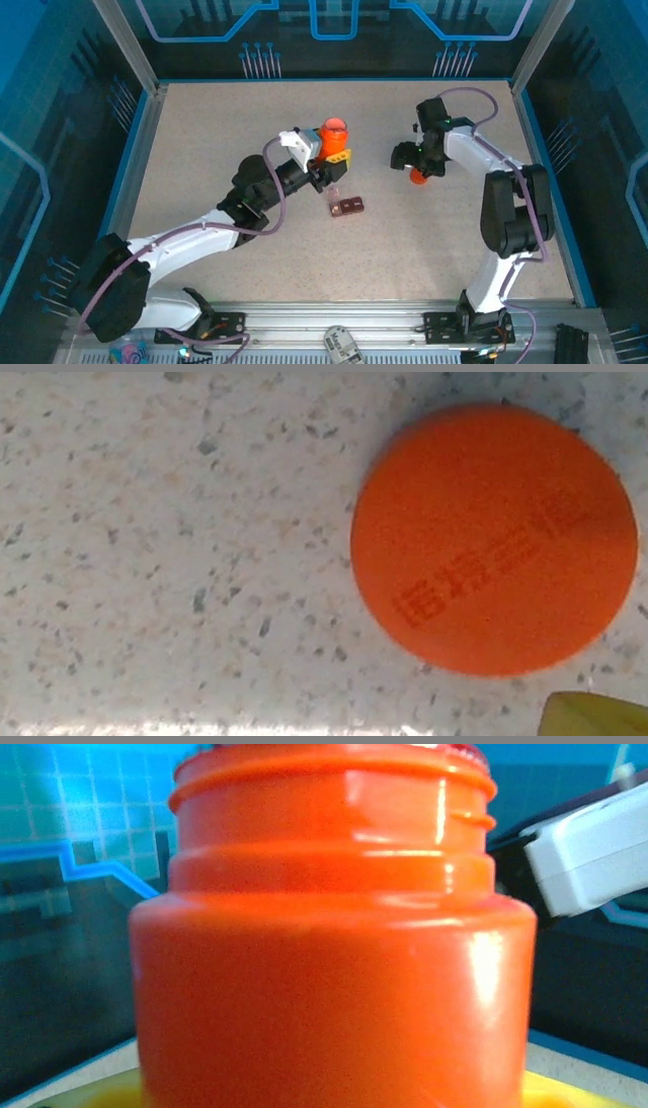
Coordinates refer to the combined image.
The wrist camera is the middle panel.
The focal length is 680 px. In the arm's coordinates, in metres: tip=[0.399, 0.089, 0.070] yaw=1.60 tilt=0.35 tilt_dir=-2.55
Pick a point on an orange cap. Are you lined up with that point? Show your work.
Orange cap: at (493, 540)
Where the gripper would land: (316, 588)
Error right in the picture ≈ 0.035 m
Error up in the picture ≈ 0.017 m
Picture right, in the arm's axes = (cos(yaw), sin(yaw)) = (cos(1.60), sin(1.60)) = (-0.029, 1.000)
Picture up, in the arm's axes = (-sin(yaw), cos(yaw)) = (-1.000, -0.029)
Move = error right * picture right + error up * picture up = 0.035 * (-0.029, 1.000) + 0.017 * (-1.000, -0.029) = (-0.018, 0.035) m
Goal = tip + move = (0.399, 0.089) + (-0.018, 0.035) = (0.381, 0.124) m
Distance to move = sqrt((-0.018)^2 + 0.035^2) = 0.039 m
Lined up (within 0.02 m)? 0.039 >= 0.02, so no
